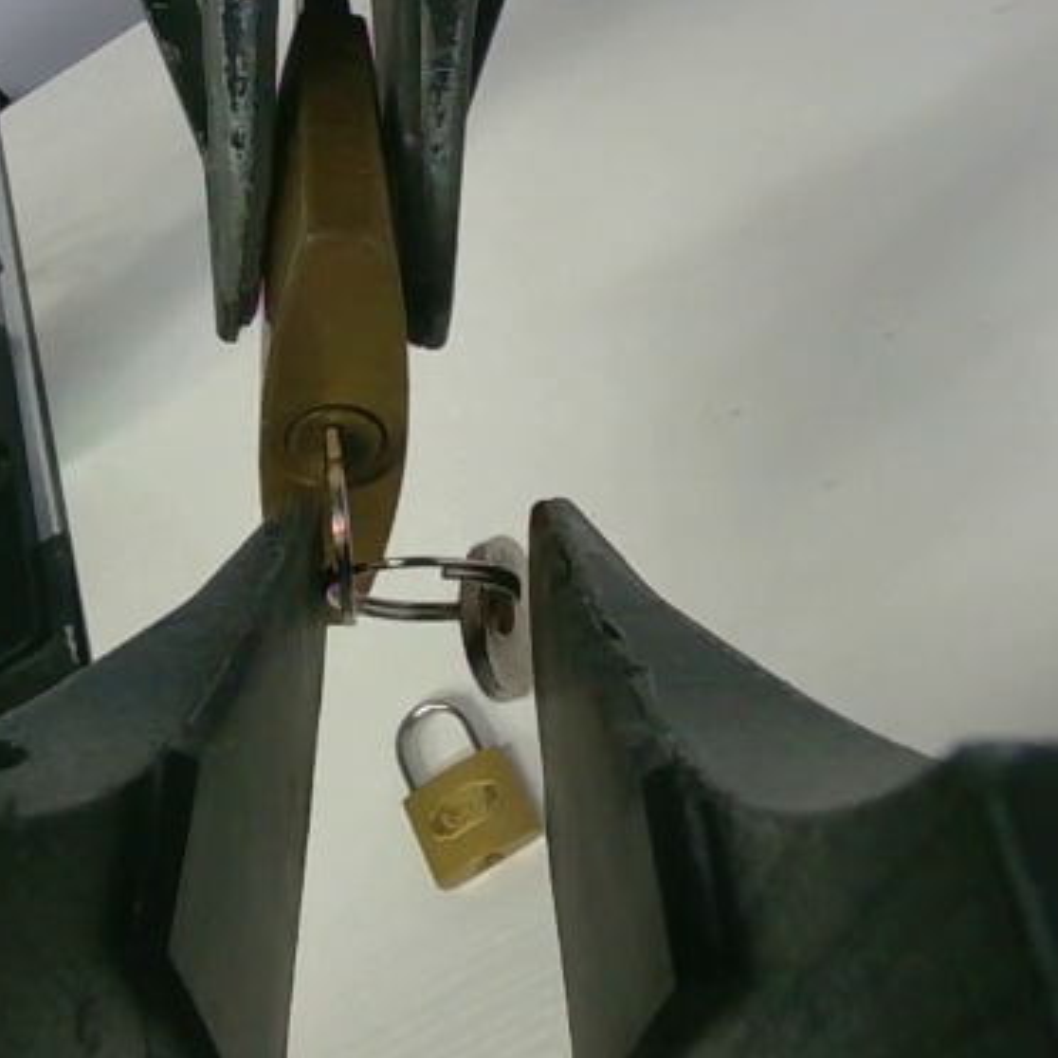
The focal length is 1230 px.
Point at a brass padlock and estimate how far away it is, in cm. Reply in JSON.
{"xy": [473, 811], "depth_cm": 38.9}
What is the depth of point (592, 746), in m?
0.093
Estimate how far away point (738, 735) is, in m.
0.077
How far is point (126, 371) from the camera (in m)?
0.576
